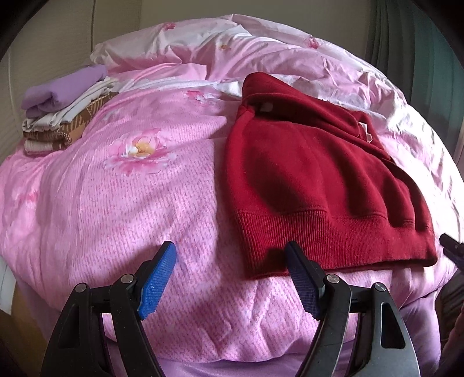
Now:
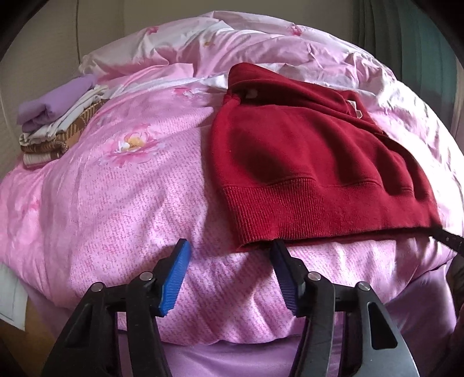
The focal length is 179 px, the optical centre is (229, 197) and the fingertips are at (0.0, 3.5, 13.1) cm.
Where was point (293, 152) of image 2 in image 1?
[308, 180]
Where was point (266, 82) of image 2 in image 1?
[282, 97]
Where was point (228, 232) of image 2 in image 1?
[238, 259]
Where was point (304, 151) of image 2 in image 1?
[317, 179]
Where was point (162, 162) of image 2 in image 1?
[172, 176]
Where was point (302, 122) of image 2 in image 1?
[317, 146]
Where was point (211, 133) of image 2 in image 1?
[226, 149]
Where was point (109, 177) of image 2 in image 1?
[114, 185]
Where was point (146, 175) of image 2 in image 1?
[154, 188]
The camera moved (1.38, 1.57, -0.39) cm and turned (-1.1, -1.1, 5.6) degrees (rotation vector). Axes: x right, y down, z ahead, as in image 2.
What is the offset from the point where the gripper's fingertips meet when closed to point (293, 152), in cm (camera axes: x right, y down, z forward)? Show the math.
In image 1: (308, 180)
Lens distortion: too large to triangulate
Depth: about 14.9 cm
Right of the camera: about 5.7 cm
Down from the camera: about -4.0 cm
From the fingertips = (right, down, depth) - fingertips = (5.7, -4.0, 14.9) - (0.0, 3.5, 13.1) = (5.7, -7.5, 1.8) cm
Between the fingers? no
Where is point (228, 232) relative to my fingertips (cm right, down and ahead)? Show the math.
In image 1: (238, 259)
Lens distortion: too large to triangulate
Depth: about 12.1 cm
Right of the camera = (x - centre x) * depth / focal length = (228 - 229) * 12.1 / 179 = -0.1 cm
Down from the camera = (y - centre y) * depth / focal length = (232 - 197) * 12.1 / 179 = 2.4 cm
From the fingertips = (right, down, depth) - fingertips = (-0.1, 2.4, 12.1) - (0.0, 3.5, 13.1) = (-0.1, -1.1, -1.0) cm
Between the fingers? maybe
